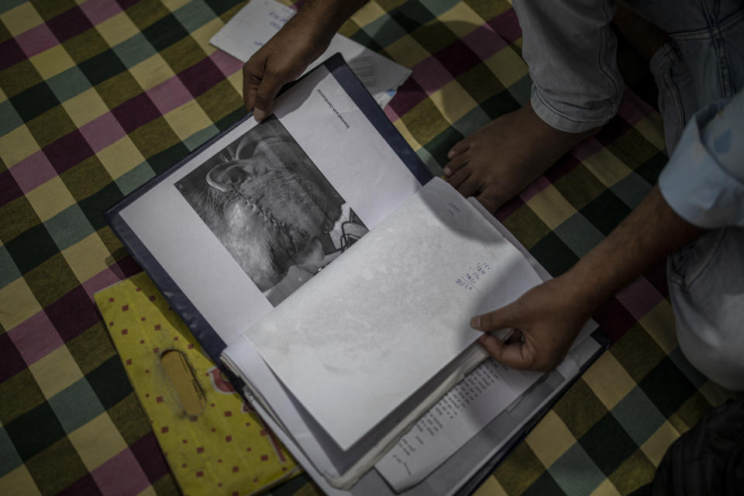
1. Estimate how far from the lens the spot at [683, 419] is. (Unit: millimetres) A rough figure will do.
871 mm
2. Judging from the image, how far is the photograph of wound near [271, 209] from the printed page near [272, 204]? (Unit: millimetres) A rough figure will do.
7 mm
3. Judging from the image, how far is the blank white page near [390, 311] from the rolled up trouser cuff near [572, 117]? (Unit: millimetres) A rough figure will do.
343 mm
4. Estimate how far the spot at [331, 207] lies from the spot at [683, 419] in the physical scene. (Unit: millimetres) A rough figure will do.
473 mm
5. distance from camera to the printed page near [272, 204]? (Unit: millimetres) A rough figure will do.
877 mm
